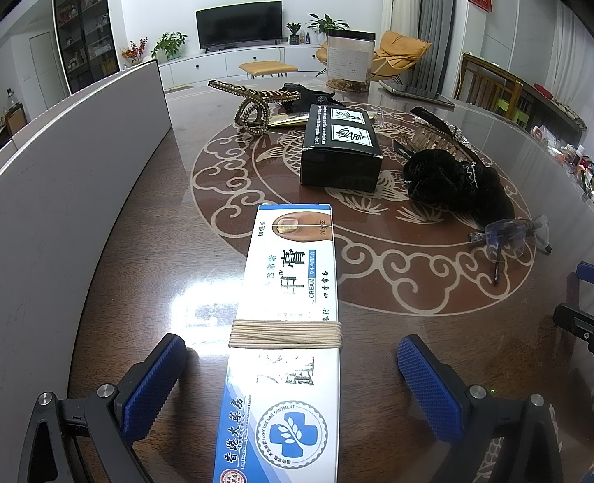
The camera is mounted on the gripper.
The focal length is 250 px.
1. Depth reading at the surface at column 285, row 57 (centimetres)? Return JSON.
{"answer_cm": 224.2}
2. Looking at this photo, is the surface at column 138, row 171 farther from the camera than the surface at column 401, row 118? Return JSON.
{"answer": false}
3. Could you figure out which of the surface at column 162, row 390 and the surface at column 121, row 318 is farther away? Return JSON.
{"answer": "surface at column 121, row 318"}
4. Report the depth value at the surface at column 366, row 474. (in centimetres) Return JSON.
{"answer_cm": 7.5}
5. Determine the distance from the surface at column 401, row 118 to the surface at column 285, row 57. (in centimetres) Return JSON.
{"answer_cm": 265.5}
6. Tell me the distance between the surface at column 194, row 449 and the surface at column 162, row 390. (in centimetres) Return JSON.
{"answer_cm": 3.8}
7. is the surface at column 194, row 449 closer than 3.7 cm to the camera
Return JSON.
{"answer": false}
